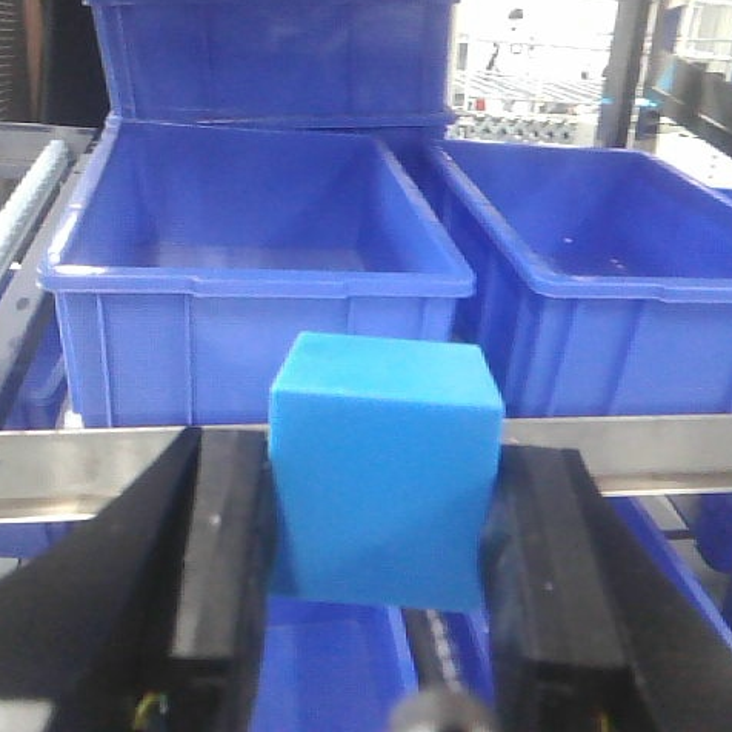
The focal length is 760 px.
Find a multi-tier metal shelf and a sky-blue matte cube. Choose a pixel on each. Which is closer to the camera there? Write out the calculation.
Multi-tier metal shelf: at (29, 457), depth ≈ 63.5 cm
Sky-blue matte cube: at (382, 440), depth ≈ 10.5 cm
Depths: 10.5 < 63.5
Answer: sky-blue matte cube
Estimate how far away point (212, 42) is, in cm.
96.0
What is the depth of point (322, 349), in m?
0.122
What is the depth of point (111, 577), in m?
0.076
